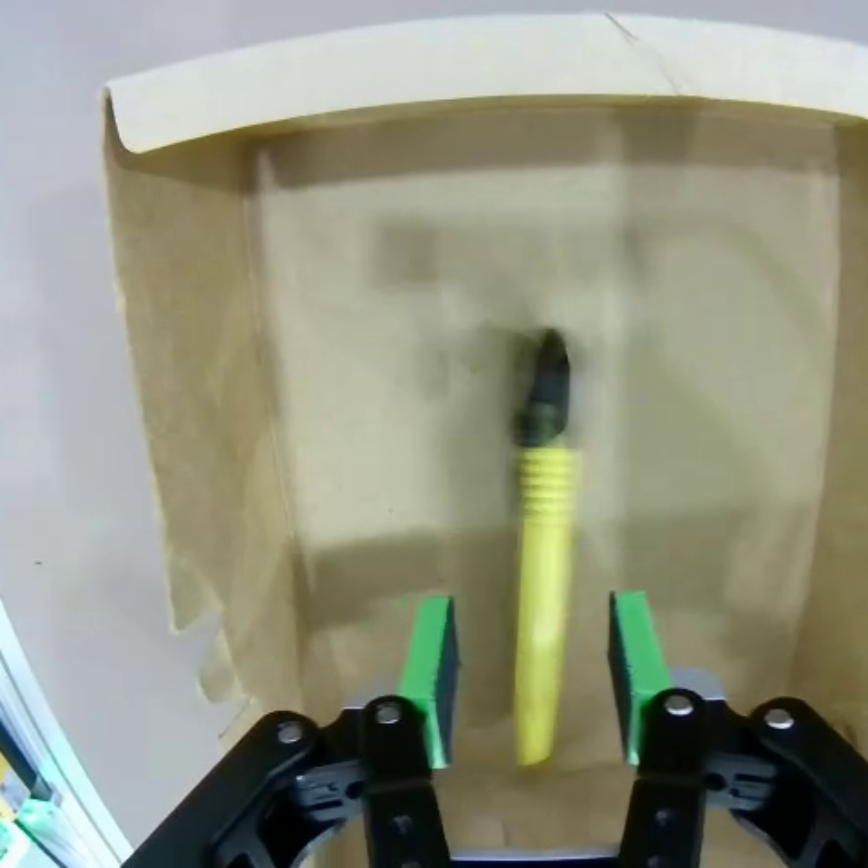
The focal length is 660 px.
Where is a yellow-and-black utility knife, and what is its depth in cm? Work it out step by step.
Pixel: (543, 545)
Opposite edges: (518, 547), (573, 548)
Apparent span = sqrt((573 - 518)**2 + (548 - 547)**2) = 55 px
True span ~ 1.6 cm
Distance from the camera = focal length * true span / apparent span = 660 * 1.6 / 55 = 19.2 cm
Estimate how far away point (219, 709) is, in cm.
22.3
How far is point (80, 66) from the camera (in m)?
0.147
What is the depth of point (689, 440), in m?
0.205
